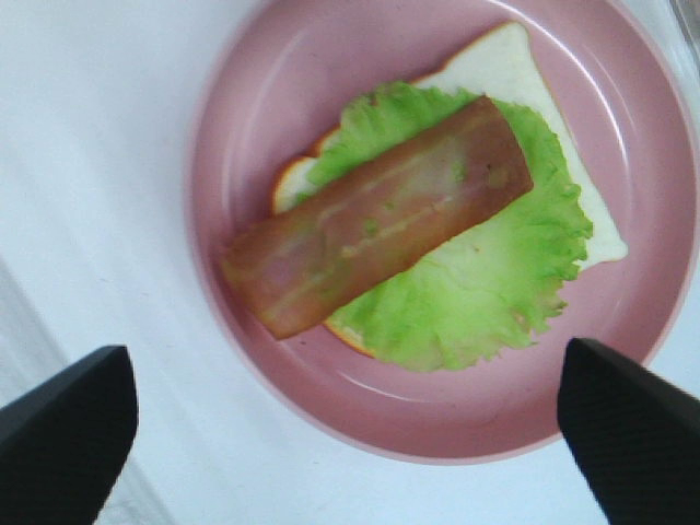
Tell me if the point at (105, 307) is nearer to the camera than 20 cm.
A. Yes
B. No

B. No

I'd like the distance from the camera to the point at (421, 68).
A. 143.2 cm
B. 42.7 cm
C. 23.3 cm
D. 78.2 cm

C. 23.3 cm

Camera distance of the point at (597, 362)?
A. 10.6 cm
B. 22.0 cm

A. 10.6 cm

Compute the norm of the vector from the point at (263, 90) to the point at (597, 362).
A. 9.4 cm
B. 16.9 cm

B. 16.9 cm

What is the distance between the camera and the point at (37, 334)?
A. 12.8 cm
B. 24.1 cm

B. 24.1 cm

Distance of the point at (289, 447) relative to the point at (557, 467)?
A. 13.0 cm
B. 22.5 cm

A. 13.0 cm

